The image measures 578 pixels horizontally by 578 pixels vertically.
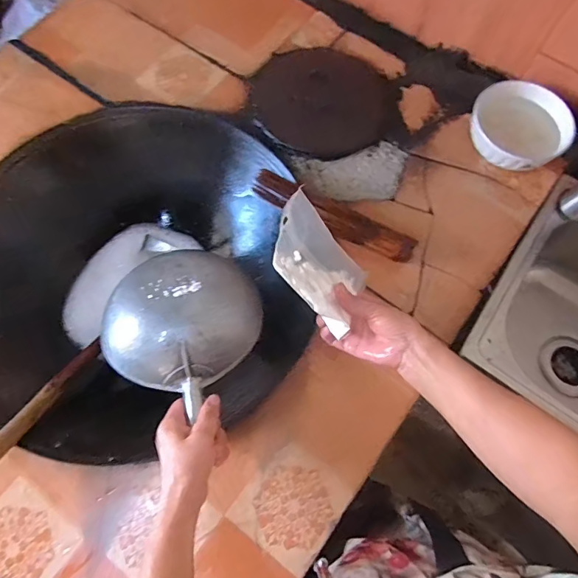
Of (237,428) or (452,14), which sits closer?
(237,428)

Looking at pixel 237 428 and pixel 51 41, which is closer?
pixel 237 428

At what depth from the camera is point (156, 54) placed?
2.472 feet

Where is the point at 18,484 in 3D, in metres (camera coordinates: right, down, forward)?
(-0.341, 0.247, 0.530)

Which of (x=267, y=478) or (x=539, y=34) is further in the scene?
(x=539, y=34)

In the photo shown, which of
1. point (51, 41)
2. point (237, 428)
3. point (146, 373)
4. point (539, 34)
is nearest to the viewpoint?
point (146, 373)

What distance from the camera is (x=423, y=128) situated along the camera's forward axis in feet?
2.35

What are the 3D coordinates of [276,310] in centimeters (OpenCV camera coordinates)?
(-1.9, 3.2, 64.7)

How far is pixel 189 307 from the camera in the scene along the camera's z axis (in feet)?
1.69

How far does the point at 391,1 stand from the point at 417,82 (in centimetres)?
15.9

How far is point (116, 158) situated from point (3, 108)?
0.671 feet

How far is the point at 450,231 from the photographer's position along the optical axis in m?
0.67

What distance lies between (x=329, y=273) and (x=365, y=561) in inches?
12.38

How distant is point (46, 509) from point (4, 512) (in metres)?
0.05

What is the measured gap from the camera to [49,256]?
0.68 m

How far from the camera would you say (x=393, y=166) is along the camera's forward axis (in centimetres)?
69.1

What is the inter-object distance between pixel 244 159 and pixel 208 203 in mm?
105

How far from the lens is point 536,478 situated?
0.38 meters

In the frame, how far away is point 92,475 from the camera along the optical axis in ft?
1.75

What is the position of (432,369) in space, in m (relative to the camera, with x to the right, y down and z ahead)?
(0.161, 0.091, 0.473)

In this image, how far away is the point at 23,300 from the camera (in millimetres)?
649

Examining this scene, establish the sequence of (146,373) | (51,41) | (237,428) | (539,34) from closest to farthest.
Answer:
(146,373)
(237,428)
(539,34)
(51,41)

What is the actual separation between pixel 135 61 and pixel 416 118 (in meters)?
0.50
